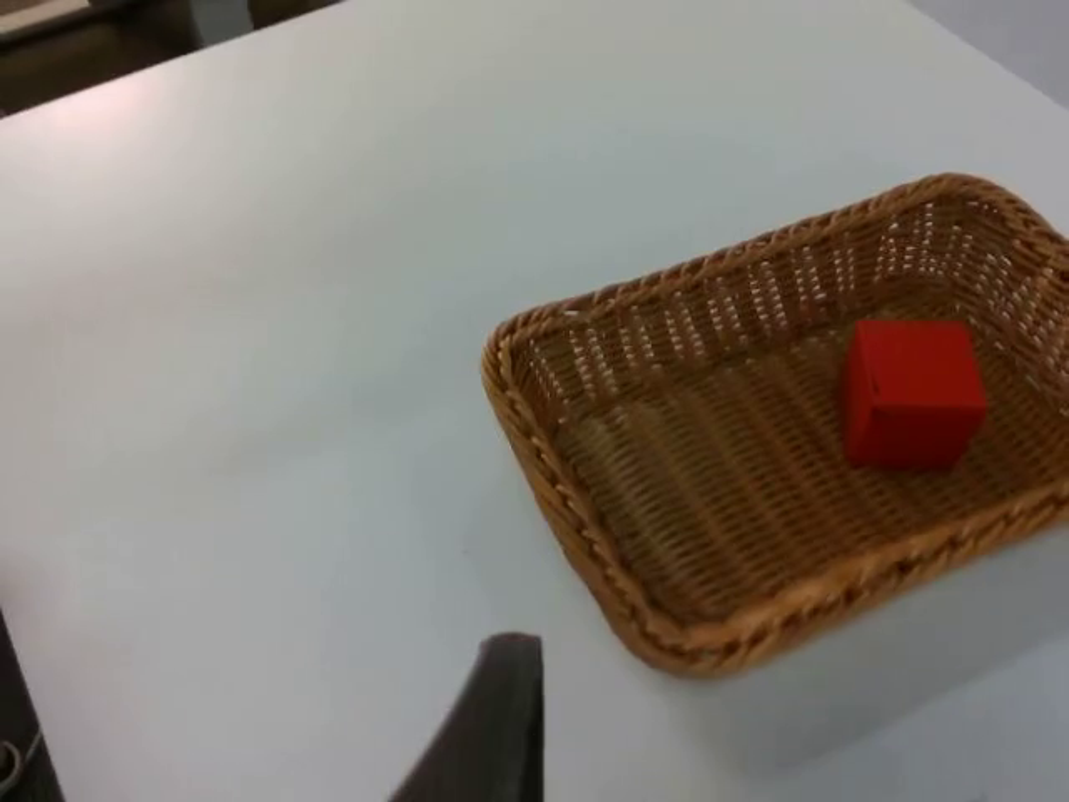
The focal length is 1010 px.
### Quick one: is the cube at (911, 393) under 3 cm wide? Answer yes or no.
No.

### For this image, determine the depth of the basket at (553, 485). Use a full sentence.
The picture puts the basket at (553, 485) at a depth of 42.6 cm.

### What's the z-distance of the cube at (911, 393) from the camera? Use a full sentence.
The camera is separated from the cube at (911, 393) by 44.2 cm.

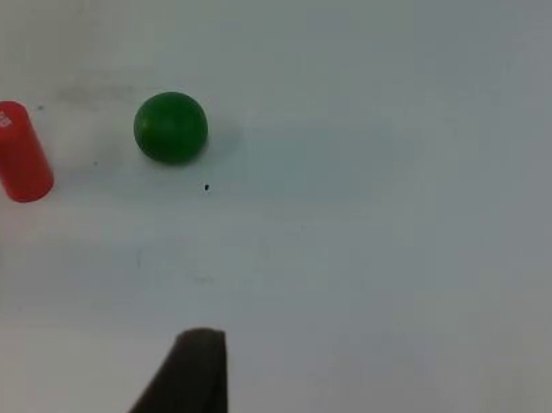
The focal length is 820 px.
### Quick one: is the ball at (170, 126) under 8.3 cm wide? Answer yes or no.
Yes.

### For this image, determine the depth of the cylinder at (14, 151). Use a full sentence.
The picture puts the cylinder at (14, 151) at a depth of 45.0 cm.

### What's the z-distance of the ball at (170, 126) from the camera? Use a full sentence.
The camera is separated from the ball at (170, 126) by 47.4 cm.

